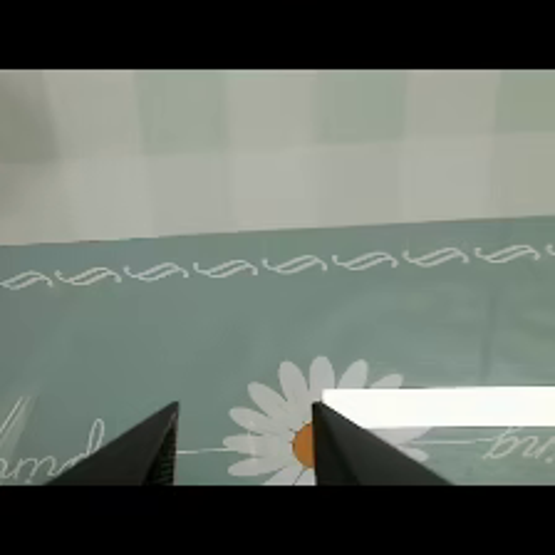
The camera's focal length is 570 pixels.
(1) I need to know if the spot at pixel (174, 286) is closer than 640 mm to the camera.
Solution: yes
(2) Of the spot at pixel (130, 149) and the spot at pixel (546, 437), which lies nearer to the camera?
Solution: spot at pixel (130, 149)
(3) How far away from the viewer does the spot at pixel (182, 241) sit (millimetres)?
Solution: 292
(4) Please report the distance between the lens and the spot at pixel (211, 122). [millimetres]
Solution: 267
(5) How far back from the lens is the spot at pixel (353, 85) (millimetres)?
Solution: 261
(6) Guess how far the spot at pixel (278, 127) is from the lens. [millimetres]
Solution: 268
